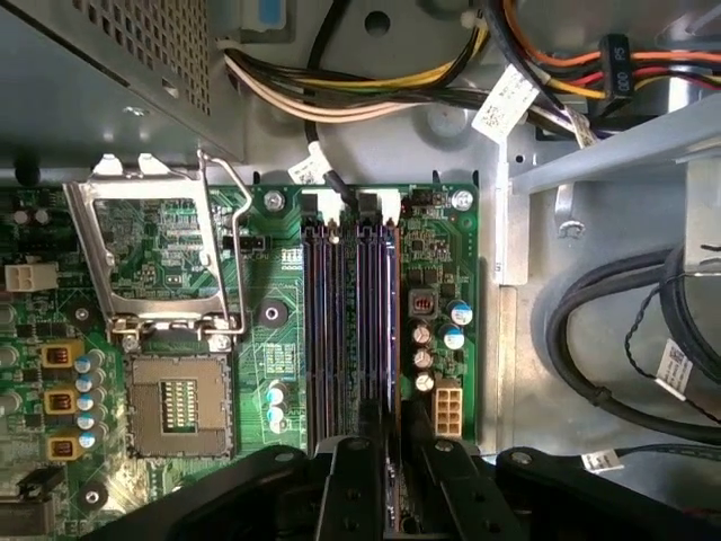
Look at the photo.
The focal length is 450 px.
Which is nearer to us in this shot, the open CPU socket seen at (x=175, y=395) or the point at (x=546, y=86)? point at (x=546, y=86)
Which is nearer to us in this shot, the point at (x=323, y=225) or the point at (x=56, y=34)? point at (x=56, y=34)
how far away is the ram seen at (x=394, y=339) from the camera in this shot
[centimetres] 15.7
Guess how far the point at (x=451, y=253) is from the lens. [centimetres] 17.4
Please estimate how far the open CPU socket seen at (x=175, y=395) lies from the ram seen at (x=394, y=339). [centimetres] 9.1
